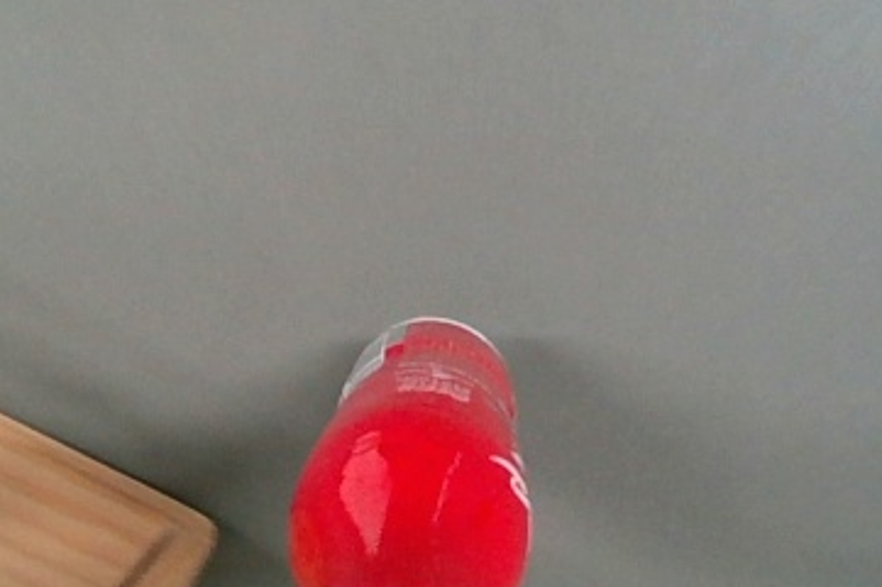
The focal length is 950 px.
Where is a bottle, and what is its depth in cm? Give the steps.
Location: (409, 502)
Edges: (294, 576), (519, 583)
Size in pixels = sqrt((519 - 294)**2 + (583 - 576)**2) = 225 px
Physical size ~ 4.3 cm
Distance = focal length * physical size / size in pixels = 950 * 4.3 / 225 = 18.2 cm
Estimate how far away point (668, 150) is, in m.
0.335
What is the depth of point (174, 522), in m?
0.346
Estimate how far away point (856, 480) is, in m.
0.360
